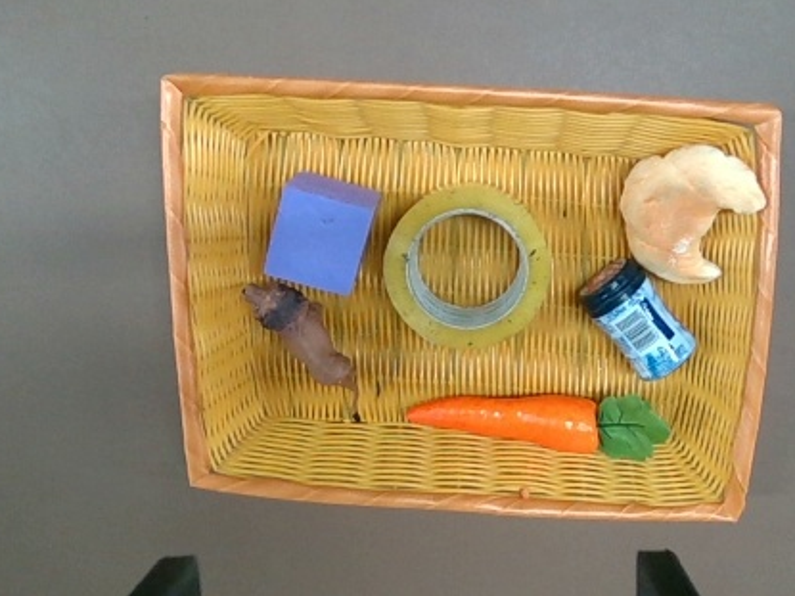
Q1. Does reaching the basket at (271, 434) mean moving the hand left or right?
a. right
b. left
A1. b

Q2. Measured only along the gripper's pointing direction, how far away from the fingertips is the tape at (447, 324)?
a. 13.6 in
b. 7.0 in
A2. a

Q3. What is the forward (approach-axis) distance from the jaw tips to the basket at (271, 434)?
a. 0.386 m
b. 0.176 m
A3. a

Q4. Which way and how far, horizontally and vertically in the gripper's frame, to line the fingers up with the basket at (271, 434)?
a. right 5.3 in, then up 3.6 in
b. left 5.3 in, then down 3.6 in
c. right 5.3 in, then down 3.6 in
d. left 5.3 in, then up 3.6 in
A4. b

